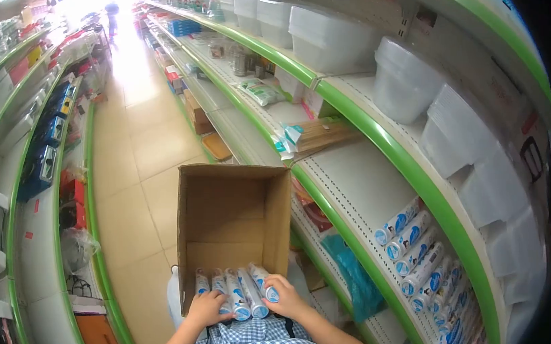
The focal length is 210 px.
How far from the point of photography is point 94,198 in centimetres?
111.2

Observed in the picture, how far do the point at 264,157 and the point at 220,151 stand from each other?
1.742 feet

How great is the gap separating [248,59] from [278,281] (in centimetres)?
92.3

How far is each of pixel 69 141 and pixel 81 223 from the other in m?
0.950

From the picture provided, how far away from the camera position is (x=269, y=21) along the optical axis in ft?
1.381

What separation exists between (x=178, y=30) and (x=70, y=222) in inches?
62.31

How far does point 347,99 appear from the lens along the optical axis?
0.354 m

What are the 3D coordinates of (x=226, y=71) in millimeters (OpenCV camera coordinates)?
(-221, -490, 898)

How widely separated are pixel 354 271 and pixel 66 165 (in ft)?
6.544

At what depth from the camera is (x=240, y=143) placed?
38.87 inches

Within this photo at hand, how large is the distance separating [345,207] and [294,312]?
29.9 cm

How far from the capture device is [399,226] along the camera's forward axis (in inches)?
18.71

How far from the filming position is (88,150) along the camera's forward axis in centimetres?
127.1

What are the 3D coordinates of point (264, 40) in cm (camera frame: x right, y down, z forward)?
(-1.9, -35.8, 48.1)

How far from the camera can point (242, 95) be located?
30.28 inches

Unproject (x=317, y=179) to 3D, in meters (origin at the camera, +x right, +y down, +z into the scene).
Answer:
(0.120, 0.021, 0.578)

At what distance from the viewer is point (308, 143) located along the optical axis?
0.605 metres

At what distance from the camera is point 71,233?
72.0cm
